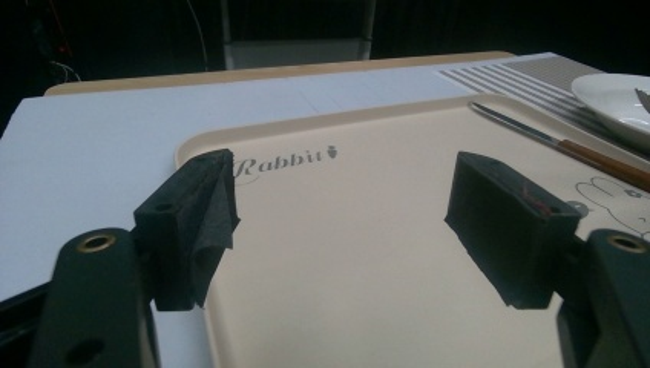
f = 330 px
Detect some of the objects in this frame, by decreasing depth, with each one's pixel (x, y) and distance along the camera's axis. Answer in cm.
1. chair: [256, 34], 160.0 cm
2. striped placemat: [543, 83], 48.8 cm
3. white plate: [612, 97], 40.3 cm
4. knife with wooden handle: [629, 174], 28.3 cm
5. beige tray: [344, 253], 20.4 cm

